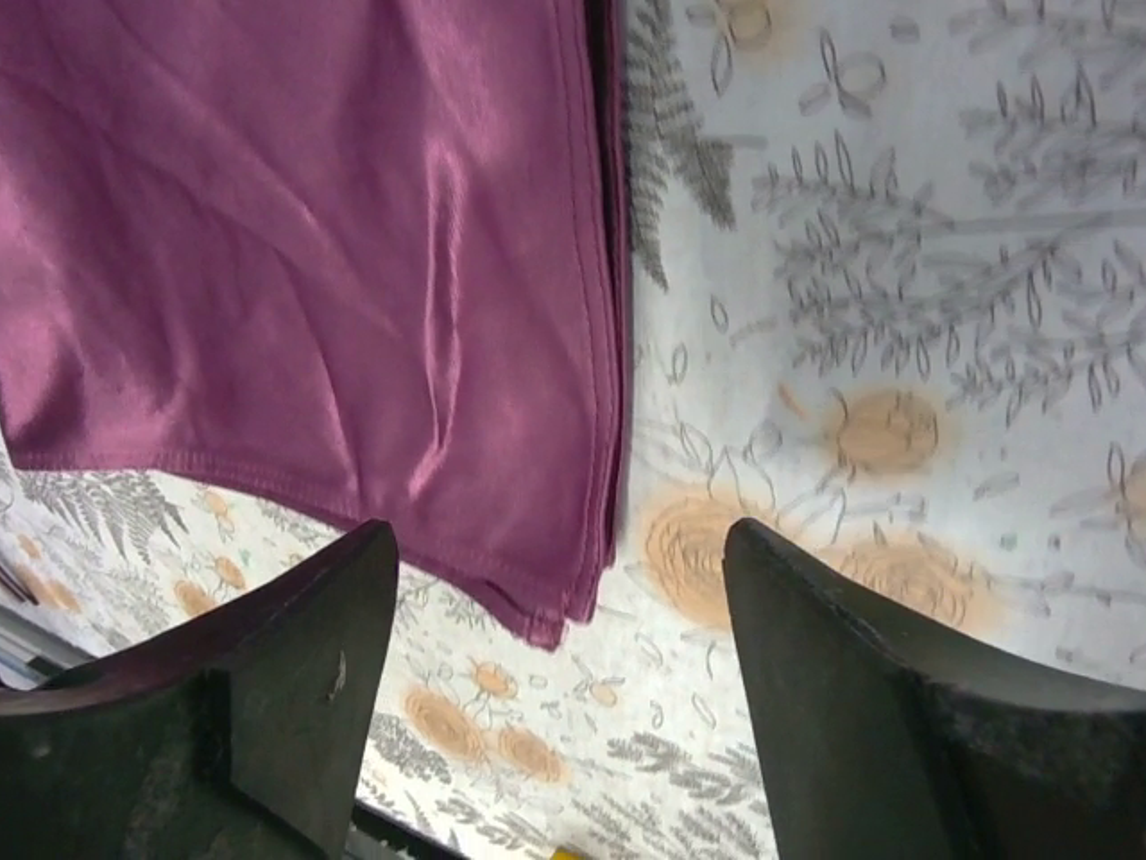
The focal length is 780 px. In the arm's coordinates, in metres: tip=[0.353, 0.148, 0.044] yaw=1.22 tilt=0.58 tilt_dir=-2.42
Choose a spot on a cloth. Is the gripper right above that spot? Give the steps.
Cloth: pixel (258, 201)
Going straight down, the gripper lands at: (648, 430)
Gap right in the image ≈ -0.108 m
Gap up in the image ≈ 0.038 m
Image right, in the arm's axes = (cos(yaw), sin(yaw)) = (cos(1.22), sin(1.22)) = (0.344, 0.939)
Image up, in the arm's axes = (-sin(yaw), cos(yaw)) = (-0.939, 0.344)
Move = gap right × image right + gap up × image up = -0.108 × (0.344, 0.939) + 0.038 × (-0.939, 0.344) = (-0.073, -0.088) m
New position = tip + move = (0.353, 0.148) + (-0.073, -0.088) = (0.280, 0.060) m
Length of the move = √((-0.073)² + (-0.088)²) = 0.114 m
Lined up (within 0.02 m)? 0.114 ≥ 0.02, so no
